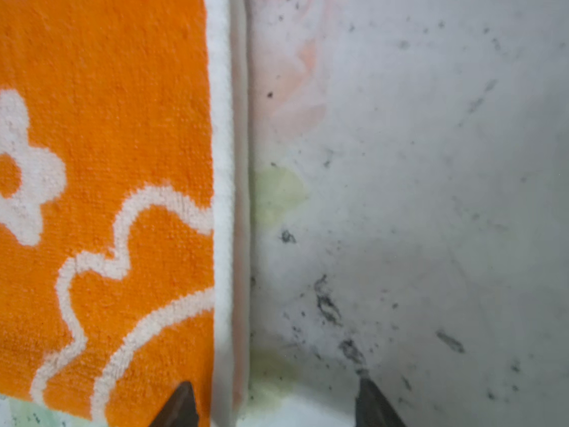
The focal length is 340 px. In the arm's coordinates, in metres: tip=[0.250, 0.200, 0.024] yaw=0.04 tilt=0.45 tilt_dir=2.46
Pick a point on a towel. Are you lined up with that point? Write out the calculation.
Towel: at (24, 199)
Where the gripper would land: (287, 367)
Gap right in the picture ≈ -0.096 m
Gap up in the picture ≈ 0.047 m
Picture right, in the arm's axes = (cos(yaw), sin(yaw)) = (cos(0.04), sin(0.04)) = (0.999, 0.040)
Picture up, in the arm's axes = (-sin(yaw), cos(yaw)) = (-0.040, 0.999)
Move = gap right × picture right + gap up × picture up = -0.096 × (0.999, 0.040) + 0.047 × (-0.040, 0.999) = (-0.098, 0.043) m
Goal = tip + move = (0.250, 0.200) + (-0.098, 0.043) = (0.152, 0.243) m
Distance to move = √((-0.098)² + 0.043²) = 0.107 m
Lined up (within 0.02 m)? 0.107 ≥ 0.02, so no
